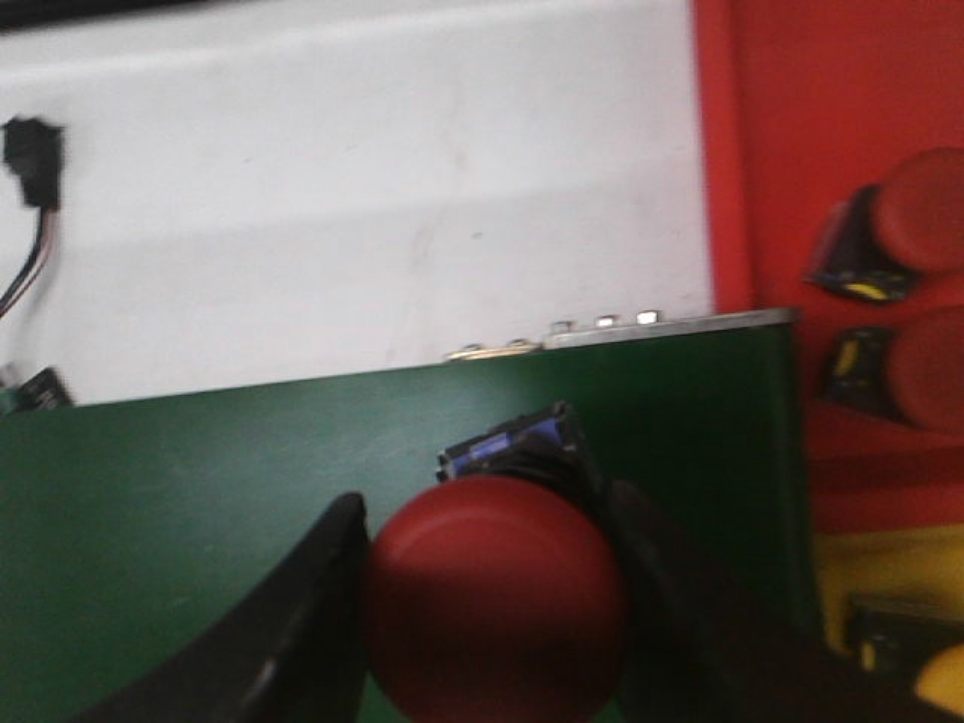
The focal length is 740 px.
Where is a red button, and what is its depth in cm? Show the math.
Pixel: (496, 610)
Opposite edges: (365, 598), (627, 598)
Size in pixels = 627 - 365 = 262 px
True size ≈ 3.2 cm
Depth = focal length * true size / size in pixels = 740 * 3.2 / 262 = 9.0 cm
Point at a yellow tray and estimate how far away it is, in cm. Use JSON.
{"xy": [889, 562], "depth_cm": 27.6}
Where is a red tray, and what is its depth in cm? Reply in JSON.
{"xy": [814, 151], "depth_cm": 30.1}
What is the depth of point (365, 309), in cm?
32.1
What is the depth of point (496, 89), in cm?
32.3
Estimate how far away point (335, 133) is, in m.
0.33
